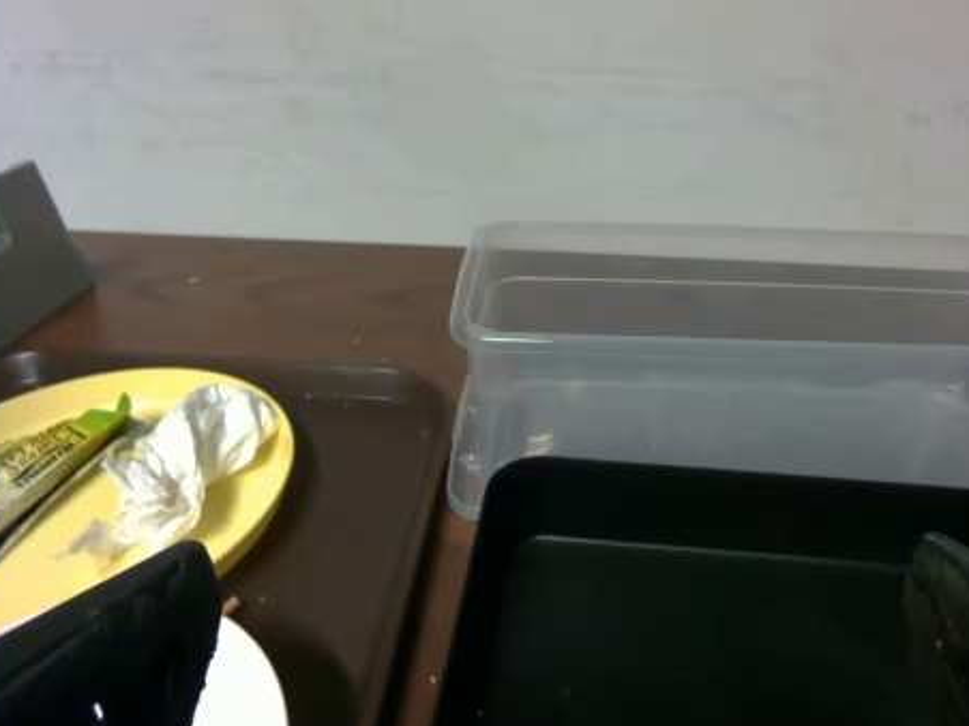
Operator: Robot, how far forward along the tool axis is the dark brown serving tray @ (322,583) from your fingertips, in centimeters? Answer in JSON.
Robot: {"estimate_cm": 15.4}
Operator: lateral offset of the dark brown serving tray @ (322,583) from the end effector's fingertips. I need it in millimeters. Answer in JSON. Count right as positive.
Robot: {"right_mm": -97}
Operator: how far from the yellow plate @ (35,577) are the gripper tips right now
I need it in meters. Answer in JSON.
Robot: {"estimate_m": 0.297}
